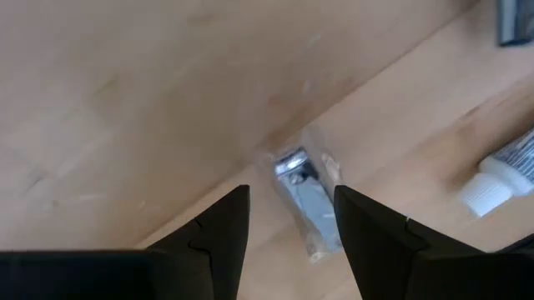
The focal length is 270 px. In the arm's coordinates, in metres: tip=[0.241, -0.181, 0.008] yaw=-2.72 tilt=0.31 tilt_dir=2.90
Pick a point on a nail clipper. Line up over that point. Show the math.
Nail clipper: at (309, 207)
Where the gripper would land: (282, 176)
Gap right in the picture ~ 0.014 m
Gap up in the picture ~ -0.020 m
Picture right, in the arm's axes = (cos(yaw), sin(yaw)) = (cos(-2.72), sin(-2.72)) = (-0.912, -0.409)
Picture up, in the arm's axes = (-sin(yaw), cos(yaw)) = (0.409, -0.912)
Move = gap right * picture right + gap up * picture up = 0.014 * (-0.912, -0.409) + (-0.020) * (0.409, -0.912) = (-0.021, 0.013) m
Goal = tip + move = (0.241, -0.181) + (-0.021, 0.013) = (0.220, -0.168) m
Length of the move = sqrt((-0.021)**2 + 0.013**2) = 0.025 m
Lined up to begin with (within 0.02 m)? 0.025 >= 0.02, so no
